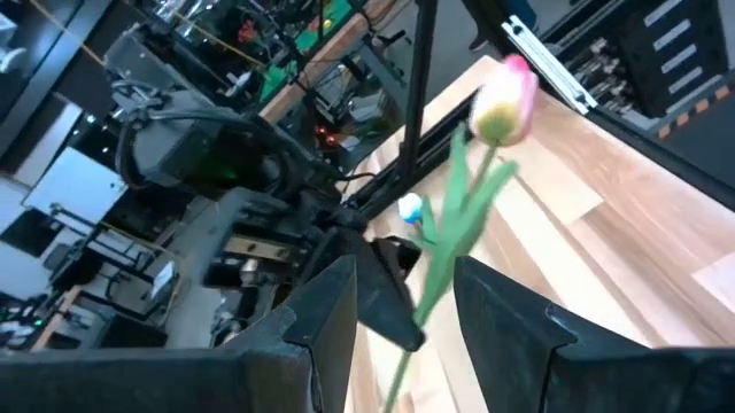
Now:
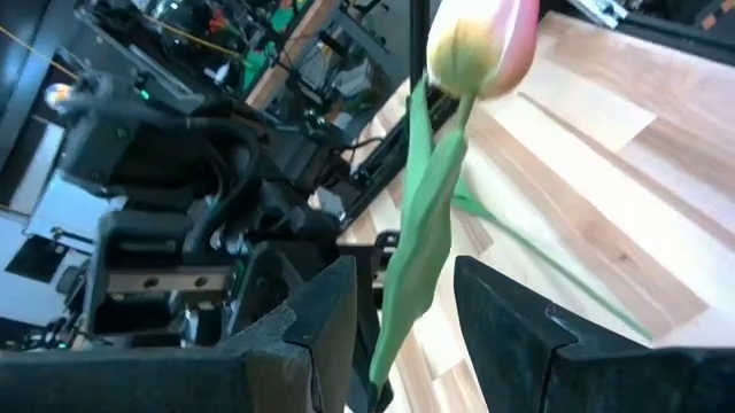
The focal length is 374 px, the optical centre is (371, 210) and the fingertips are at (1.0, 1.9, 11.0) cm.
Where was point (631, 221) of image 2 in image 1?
[566, 289]
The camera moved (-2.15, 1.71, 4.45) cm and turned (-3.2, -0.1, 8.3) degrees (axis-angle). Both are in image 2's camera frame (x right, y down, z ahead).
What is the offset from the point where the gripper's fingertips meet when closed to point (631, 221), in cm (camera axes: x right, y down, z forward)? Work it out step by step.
In image 1: (566, 289)
Lens distortion: small
Without the rotation = (566, 289) rotated by (3.2, 0.1, -8.3) degrees = (573, 239)
Parallax in x = 573 - 631 = -58 px
Pixels from centre = 573 - 371 = 202 px
Depth = (focal length * move right - pixels from centre * move ahead) / parallax = (374 * (-2.15) - 202 * 4.45) / (-58) = (-804.1 - 898.9) / (-58) = -1703 / (-58) = 29.4 cm
Right of the camera: about 20.7 cm
Down from the camera: about 0.9 cm
Offset = (right, down, depth) - fingertips = (20.7, 0.9, 29.4) - (1.0, 1.9, 11.0) = (19.7, -1.0, 18.4) cm
Is that point where the fingertips would close? no
